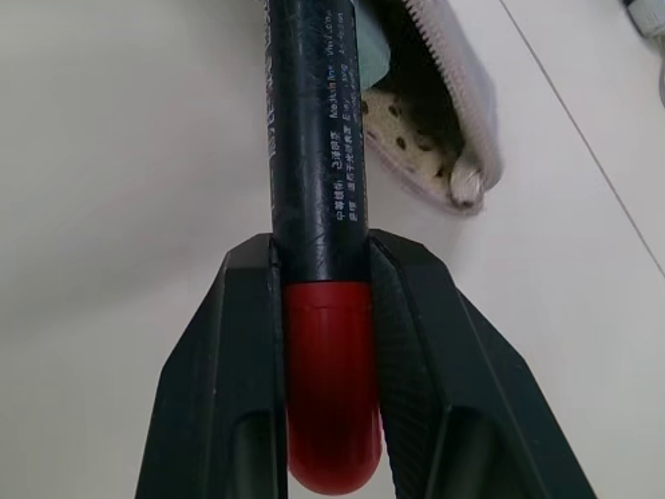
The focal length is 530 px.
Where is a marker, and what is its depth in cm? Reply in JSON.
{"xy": [316, 151], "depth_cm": 9.1}
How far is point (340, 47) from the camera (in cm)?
9.8
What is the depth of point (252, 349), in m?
0.07
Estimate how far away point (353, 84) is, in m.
0.10
